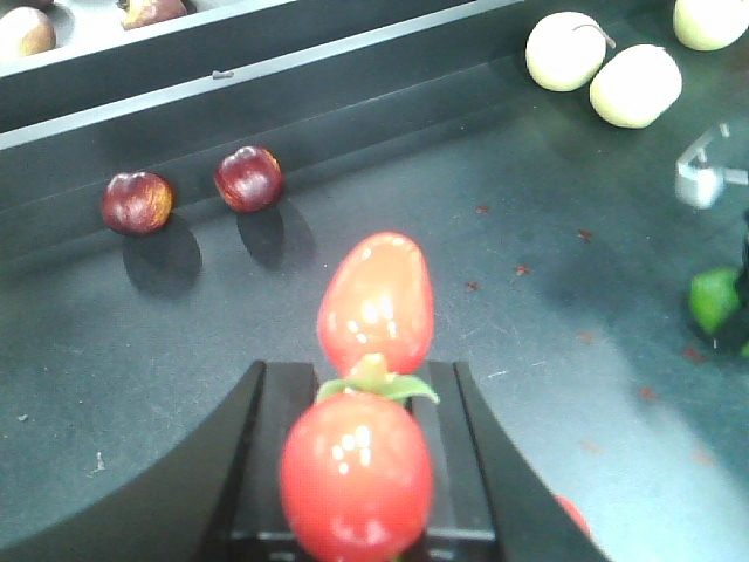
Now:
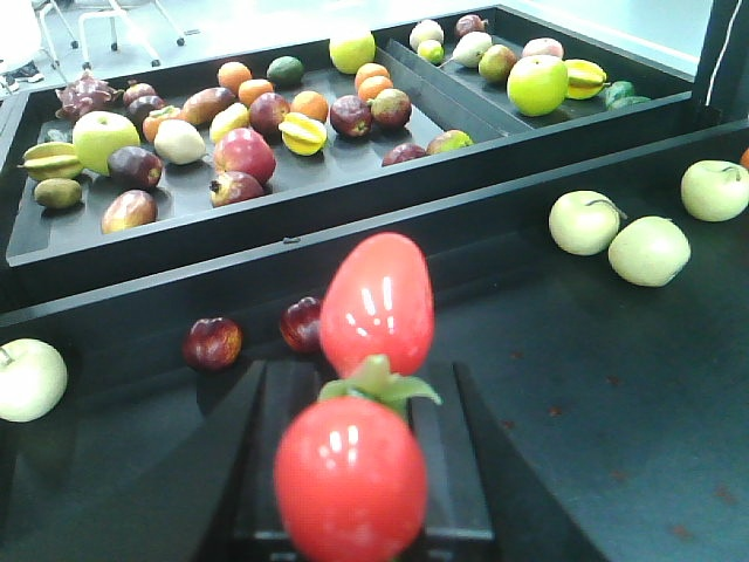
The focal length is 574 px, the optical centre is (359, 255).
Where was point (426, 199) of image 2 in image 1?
[387, 21]
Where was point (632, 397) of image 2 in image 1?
[604, 253]
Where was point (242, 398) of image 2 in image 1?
on the gripper
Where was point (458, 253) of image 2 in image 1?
[420, 89]
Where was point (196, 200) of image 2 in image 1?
[102, 20]
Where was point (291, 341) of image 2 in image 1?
[230, 199]
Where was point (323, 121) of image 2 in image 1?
out of view
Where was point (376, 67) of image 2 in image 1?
out of view
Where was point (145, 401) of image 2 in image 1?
[64, 269]
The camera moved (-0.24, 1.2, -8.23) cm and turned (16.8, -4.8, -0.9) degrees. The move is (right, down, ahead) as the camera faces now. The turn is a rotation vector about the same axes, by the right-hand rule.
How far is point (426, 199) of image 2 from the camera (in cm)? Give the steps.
Match in image 1: (387, 21)
Lens distortion: small
With the camera's turn undone = (387, 21) rotated by (-16.8, 4.8, 0.9) degrees = (434, 201)
Disparity in x = 434 − 426 = 8 px, too small to triangulate
Estimated depth ≈ 86.9 cm
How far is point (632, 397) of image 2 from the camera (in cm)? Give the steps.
Match in image 1: (604, 253)
Lens distortion: small
With the camera's turn undone = (604, 253) rotated by (-16.8, 4.8, 0.9) degrees = (675, 435)
Disparity in x = 675 − 632 = 43 px
Pixels from centre = 675 − 359 = 316 px
Depth = (focal length × move right − pixels from centre × move ahead) / disparity = (574 × (-0.24) − 316 × (-8.23)) / 43 = (-137.76 − (-2600.68)) / 43 = 2462.92 / 43 = 57.3 cm
